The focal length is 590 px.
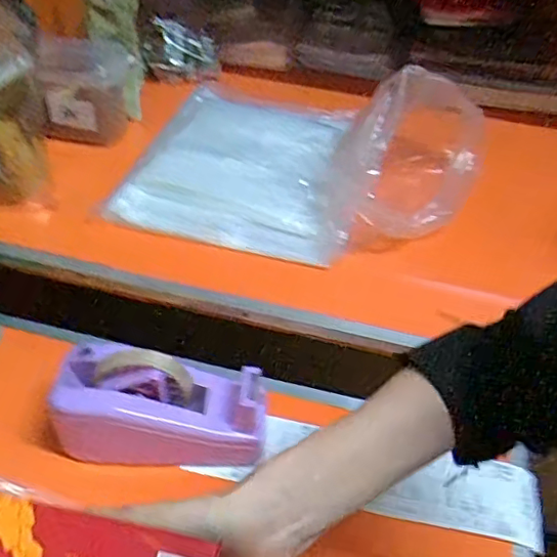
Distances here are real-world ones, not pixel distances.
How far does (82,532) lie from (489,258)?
0.670m

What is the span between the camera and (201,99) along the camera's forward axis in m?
0.865

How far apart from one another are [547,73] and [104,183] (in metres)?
0.658

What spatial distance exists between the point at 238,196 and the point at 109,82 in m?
0.242

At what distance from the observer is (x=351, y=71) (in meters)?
1.023

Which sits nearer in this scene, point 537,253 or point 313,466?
point 313,466

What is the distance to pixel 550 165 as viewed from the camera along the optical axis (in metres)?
0.766

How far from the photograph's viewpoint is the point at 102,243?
692 millimetres

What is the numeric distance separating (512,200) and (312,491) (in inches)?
22.66

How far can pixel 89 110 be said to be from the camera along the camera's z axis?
30.29 inches

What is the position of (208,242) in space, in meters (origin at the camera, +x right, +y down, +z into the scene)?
(-0.081, -0.042, 0.679)

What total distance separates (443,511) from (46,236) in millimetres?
519

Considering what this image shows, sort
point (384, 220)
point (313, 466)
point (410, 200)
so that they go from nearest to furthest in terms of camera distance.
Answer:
point (313, 466), point (384, 220), point (410, 200)

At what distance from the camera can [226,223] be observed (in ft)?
2.256

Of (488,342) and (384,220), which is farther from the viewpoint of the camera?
(384,220)

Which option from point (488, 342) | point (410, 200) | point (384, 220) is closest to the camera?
point (488, 342)

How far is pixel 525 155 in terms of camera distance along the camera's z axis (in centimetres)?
77.8

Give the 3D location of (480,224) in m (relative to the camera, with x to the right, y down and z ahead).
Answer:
(0.268, -0.071, 0.784)

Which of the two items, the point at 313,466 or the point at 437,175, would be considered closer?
the point at 313,466

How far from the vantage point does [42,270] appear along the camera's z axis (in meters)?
0.643

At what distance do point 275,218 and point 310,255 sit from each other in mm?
66

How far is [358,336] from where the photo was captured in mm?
596

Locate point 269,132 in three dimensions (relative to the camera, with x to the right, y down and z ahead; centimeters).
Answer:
(-1.2, -19.6, 79.5)
